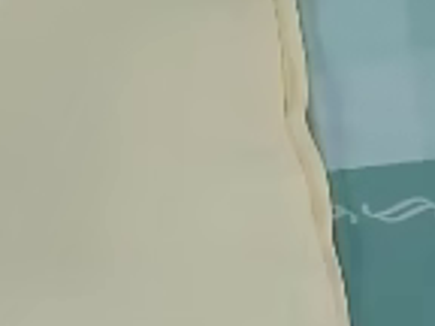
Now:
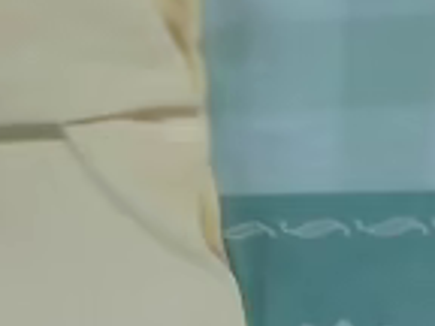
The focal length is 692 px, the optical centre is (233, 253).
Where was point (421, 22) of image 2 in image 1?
out of view
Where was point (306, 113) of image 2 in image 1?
[379, 67]
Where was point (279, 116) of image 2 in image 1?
[349, 74]
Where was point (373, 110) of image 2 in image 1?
out of view
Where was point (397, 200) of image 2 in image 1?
out of view
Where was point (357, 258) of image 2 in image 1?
out of view
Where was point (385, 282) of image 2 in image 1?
out of view
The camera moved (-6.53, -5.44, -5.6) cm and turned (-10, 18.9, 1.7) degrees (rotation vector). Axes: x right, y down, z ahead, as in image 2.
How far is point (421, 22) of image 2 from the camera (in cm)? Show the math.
Same point in image 1: out of view, so can't triangulate
Depth by eye ≈ 28.1 cm
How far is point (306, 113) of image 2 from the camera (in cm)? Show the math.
Same point in image 1: (379, 67)
Lens distortion: small
Corrected for the turn = (379, 67) rotated by (10, -18.9, -1.7) degrees = (142, -69)
Parallax in y = -69 - 113 = -182 px
Pixels from centre = -69 - 253 = -322 px
Depth = (focal length · move down - pixels from centre · move ahead) / parallax = (692 · (-5.44) - (-322) · (-5.6)) / (-182) = (-3764.48 - 1803.2) / (-182) = -5567.68 / (-182) = 30.6 cm
